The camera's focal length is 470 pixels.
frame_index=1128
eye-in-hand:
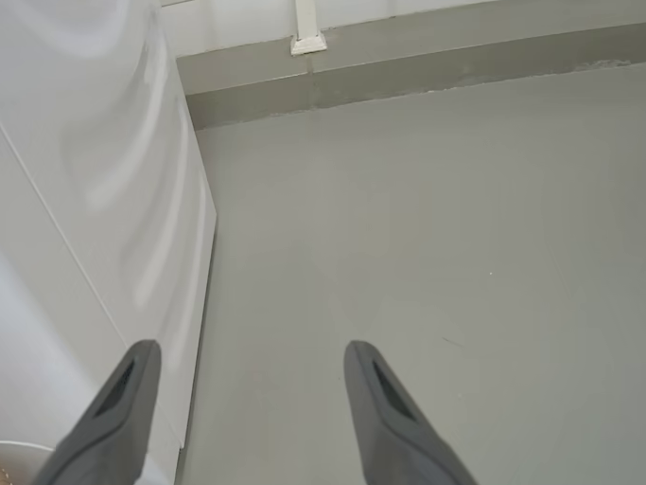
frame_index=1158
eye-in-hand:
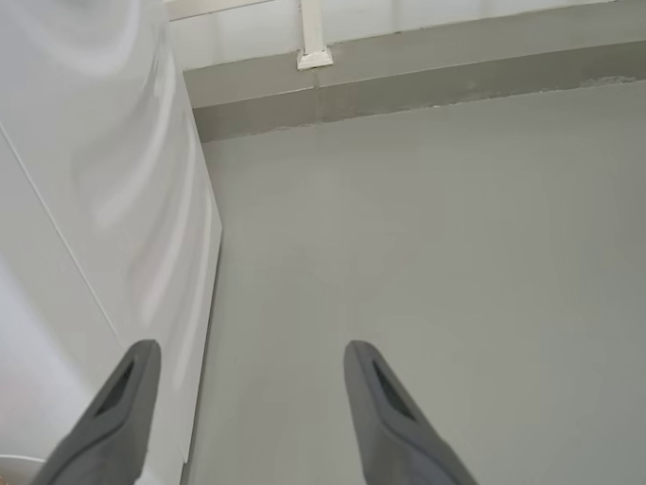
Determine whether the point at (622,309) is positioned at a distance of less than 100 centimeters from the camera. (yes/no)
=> Yes
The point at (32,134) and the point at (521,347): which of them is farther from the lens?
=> The point at (521,347)
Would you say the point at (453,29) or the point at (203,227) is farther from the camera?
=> The point at (453,29)
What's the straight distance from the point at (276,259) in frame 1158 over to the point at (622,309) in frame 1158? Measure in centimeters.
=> 39 centimeters
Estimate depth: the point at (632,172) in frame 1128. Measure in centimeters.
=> 68 centimeters
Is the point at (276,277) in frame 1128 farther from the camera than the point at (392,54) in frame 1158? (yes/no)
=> No
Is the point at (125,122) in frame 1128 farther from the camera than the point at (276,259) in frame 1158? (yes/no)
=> No
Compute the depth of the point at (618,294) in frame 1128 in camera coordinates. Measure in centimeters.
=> 53 centimeters
